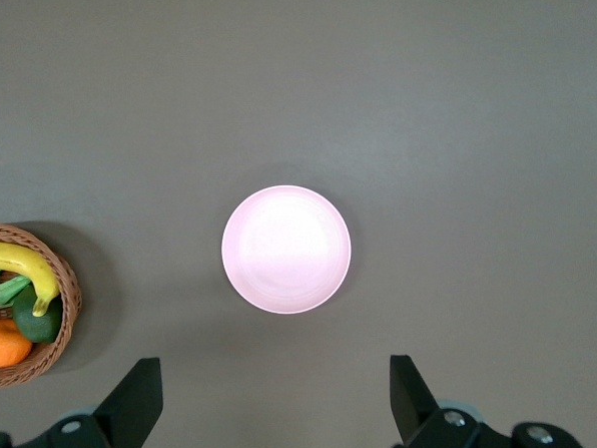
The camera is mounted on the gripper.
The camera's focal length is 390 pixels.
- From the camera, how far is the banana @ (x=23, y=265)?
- Approx. 22.6 in.
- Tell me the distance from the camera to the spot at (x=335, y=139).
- Approx. 23.7 in.
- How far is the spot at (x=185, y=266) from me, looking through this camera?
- Approx. 24.5 in.
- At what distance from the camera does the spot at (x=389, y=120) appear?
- Approx. 23.5 in.
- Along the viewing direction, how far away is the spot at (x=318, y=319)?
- Approx. 24.4 in.
